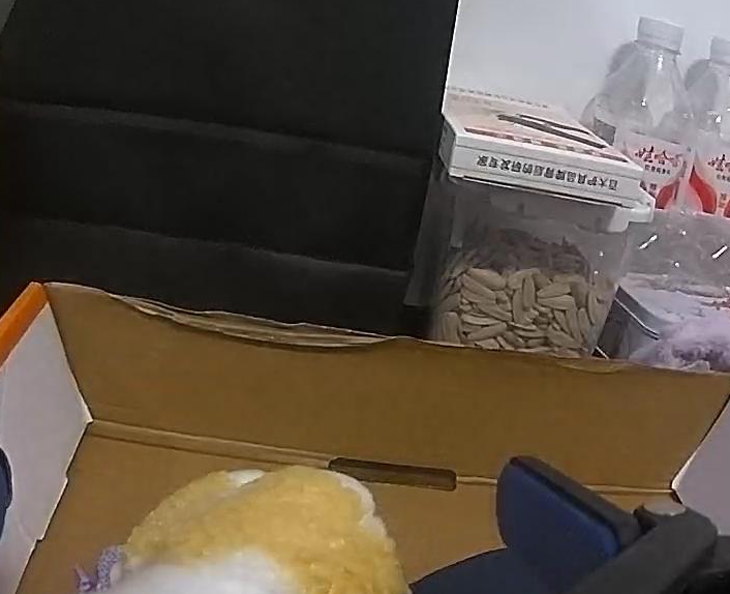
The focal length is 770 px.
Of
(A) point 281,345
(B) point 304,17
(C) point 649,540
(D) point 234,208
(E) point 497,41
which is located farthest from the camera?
(E) point 497,41

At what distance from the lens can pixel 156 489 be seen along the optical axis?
0.992 feet

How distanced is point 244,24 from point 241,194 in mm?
88

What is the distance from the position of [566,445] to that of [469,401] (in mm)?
55

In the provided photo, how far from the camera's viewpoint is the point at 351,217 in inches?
15.84

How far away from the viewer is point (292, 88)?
37.7 centimetres

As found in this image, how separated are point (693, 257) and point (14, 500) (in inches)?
17.85

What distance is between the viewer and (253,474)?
197mm

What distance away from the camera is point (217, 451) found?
1.089 feet

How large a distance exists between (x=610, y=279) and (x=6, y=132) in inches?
13.37

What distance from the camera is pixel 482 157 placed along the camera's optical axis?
35.4 cm

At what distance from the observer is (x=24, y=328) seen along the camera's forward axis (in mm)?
270

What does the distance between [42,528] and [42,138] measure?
21.0 cm

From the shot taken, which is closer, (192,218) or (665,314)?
(192,218)

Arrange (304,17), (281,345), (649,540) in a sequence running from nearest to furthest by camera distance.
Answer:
(649,540) → (281,345) → (304,17)

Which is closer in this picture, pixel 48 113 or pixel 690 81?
pixel 48 113

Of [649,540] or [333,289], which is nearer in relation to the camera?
[649,540]

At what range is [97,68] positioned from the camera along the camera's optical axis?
14.42 inches

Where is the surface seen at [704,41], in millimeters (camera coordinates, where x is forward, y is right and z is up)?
(502, 252, 180)

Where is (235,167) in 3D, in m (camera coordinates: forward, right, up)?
(0.388, -0.066, 0.067)

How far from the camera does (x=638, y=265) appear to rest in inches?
19.84

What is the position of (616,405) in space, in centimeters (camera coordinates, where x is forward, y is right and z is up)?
(34.1, 11.7, -4.9)

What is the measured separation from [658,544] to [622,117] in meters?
0.438
